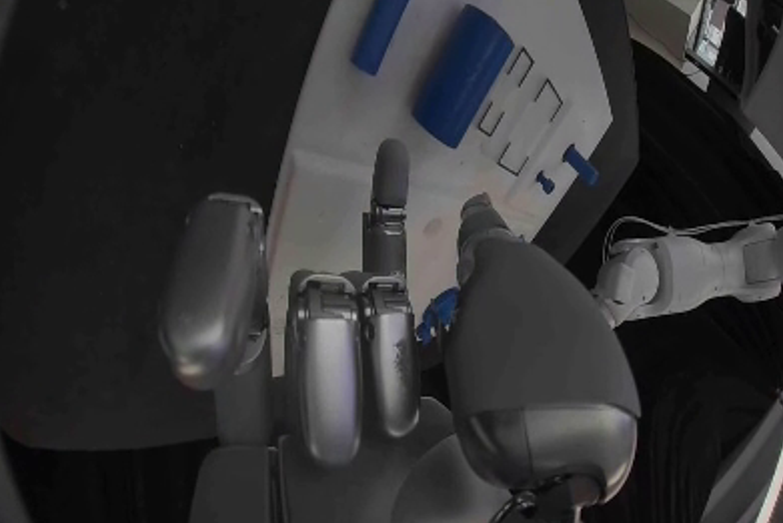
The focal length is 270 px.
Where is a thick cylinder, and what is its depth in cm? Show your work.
Position in the image: (469, 71)
Edge pixels: (428, 133), (494, 18)
Apparent span = sqrt((494 - 428)^2 + (133 - 18)^2) = 133 px
True span: about 6.0 cm
Distance from the camera = focal length * true span / apparent span = 270 * 6.0 / 133 = 12.2 cm
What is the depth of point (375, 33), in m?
0.10
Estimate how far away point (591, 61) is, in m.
0.22
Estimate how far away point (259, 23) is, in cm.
9.1
